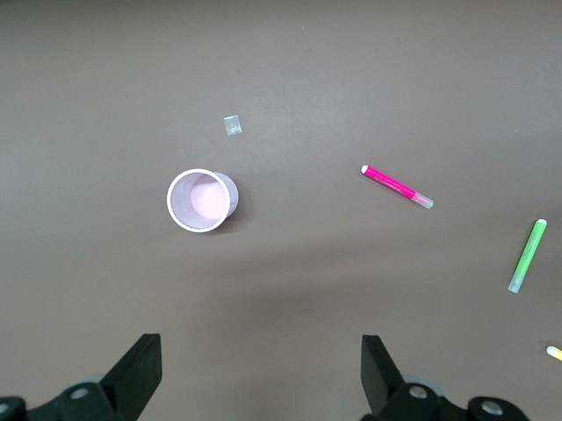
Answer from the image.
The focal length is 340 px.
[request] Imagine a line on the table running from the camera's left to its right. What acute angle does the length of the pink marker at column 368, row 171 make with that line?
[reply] 28°.
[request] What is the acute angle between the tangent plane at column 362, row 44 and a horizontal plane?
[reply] 0°.
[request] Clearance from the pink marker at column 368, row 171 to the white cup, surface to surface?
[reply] 20.3cm.
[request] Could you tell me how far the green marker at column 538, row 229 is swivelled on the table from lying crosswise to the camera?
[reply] 75°.
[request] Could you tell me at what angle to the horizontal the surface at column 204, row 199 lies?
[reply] 2°.
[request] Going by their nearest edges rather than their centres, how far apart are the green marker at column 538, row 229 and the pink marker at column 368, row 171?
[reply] 17.2cm.
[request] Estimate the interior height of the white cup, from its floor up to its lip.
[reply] 8.6cm.
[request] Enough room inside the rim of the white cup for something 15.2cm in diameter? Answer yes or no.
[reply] No.
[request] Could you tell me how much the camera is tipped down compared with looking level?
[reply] 84°.
